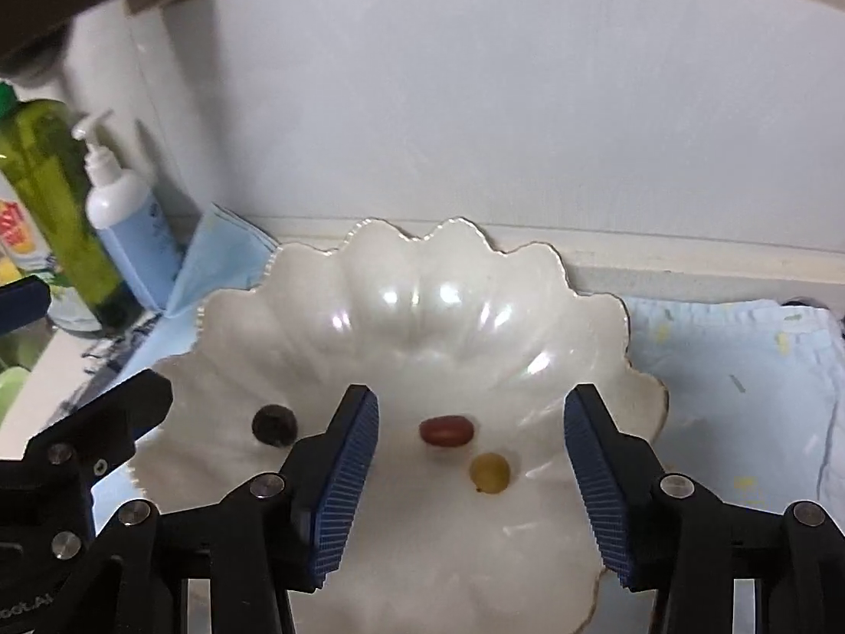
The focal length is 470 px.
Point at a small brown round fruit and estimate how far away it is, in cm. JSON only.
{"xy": [449, 430], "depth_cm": 26.1}
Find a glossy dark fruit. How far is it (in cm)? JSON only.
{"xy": [274, 423], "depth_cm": 25.9}
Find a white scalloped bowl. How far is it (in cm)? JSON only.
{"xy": [453, 579], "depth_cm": 20.3}
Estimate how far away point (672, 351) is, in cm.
30.8
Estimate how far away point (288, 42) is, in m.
0.26
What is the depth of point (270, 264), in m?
0.30
